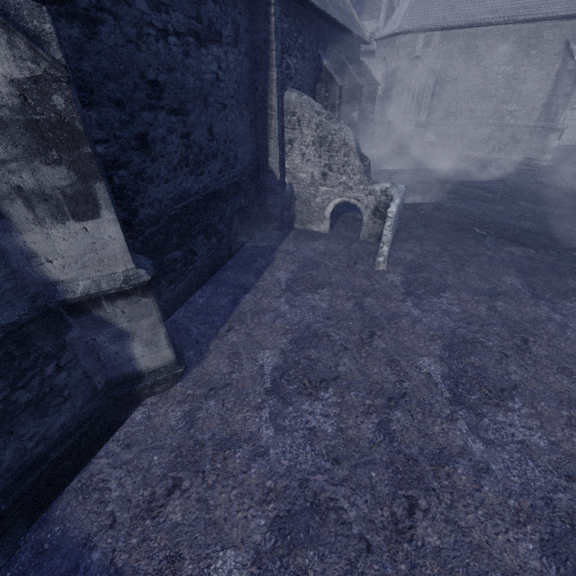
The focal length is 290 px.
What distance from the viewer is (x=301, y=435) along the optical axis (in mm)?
4746

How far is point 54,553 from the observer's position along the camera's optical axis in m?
3.59

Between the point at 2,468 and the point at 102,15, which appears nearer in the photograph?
the point at 2,468

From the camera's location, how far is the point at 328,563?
3.46 meters

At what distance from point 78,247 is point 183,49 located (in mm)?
5031

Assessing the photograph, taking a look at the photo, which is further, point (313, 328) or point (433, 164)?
point (433, 164)

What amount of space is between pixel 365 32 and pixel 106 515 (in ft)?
77.4

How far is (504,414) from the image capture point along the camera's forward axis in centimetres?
497

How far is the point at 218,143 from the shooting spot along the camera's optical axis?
7.78 metres

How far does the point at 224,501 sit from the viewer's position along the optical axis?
3998 mm

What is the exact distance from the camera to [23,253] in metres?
3.60

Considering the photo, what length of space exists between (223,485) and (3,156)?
4894mm

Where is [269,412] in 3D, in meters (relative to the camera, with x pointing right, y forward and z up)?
(-0.33, 5.09, -2.20)

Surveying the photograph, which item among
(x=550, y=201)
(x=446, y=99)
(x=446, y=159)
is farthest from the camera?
(x=446, y=159)

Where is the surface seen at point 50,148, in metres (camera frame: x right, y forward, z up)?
(-2.67, 3.24, 1.58)

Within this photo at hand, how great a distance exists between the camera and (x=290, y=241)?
35.3 feet

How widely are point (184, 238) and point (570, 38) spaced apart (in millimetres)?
23827

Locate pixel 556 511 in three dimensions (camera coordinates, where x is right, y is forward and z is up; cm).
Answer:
(357, 383, -298)

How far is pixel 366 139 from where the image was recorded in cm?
2053

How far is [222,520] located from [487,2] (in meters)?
27.5

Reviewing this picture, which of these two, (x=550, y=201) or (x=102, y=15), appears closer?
(x=102, y=15)

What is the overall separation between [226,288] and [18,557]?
600cm

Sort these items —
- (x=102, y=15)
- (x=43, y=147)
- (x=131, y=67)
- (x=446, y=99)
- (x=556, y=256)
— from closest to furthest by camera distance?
1. (x=43, y=147)
2. (x=102, y=15)
3. (x=131, y=67)
4. (x=556, y=256)
5. (x=446, y=99)
